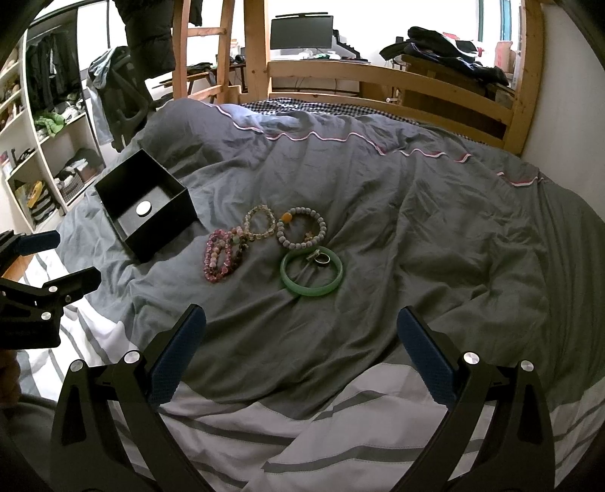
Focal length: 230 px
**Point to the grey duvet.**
(415, 212)

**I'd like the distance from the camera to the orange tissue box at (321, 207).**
Not in view

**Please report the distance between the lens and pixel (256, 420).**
Approximately 6.1 in

